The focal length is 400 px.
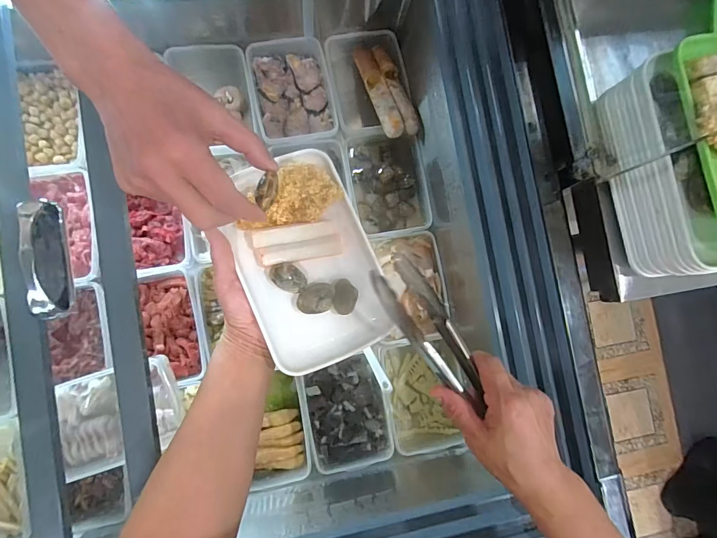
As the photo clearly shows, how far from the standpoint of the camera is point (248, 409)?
0.375m

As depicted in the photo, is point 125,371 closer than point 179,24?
Yes

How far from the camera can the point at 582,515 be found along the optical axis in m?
0.316

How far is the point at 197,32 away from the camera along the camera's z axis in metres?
0.695

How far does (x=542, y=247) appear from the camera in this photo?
1.548ft

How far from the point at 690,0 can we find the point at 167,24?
75.9 cm

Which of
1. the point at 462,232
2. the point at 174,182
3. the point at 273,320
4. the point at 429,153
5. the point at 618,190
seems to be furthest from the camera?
the point at 429,153

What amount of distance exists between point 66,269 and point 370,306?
317 millimetres

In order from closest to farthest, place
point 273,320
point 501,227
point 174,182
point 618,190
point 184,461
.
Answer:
point 174,182 < point 184,461 < point 273,320 < point 618,190 < point 501,227

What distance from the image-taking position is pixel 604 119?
17.01 inches

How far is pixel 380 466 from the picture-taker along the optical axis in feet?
2.074

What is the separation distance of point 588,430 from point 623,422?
106.6cm

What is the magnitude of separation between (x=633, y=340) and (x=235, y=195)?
142.3 centimetres

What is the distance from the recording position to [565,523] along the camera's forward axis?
0.313 metres

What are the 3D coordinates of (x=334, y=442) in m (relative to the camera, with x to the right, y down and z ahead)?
(-0.039, 0.280, 0.648)

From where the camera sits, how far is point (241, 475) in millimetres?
353

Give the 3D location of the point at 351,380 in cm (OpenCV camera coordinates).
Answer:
(-1.2, 18.3, 66.1)

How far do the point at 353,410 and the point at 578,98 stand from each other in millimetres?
533

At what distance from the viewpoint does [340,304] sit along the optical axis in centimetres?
40.6

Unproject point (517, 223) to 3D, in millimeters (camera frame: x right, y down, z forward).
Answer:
(195, -56, 494)

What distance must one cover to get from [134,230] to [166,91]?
432 mm

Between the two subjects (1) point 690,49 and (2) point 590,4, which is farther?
(2) point 590,4

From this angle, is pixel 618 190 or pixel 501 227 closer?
pixel 618 190
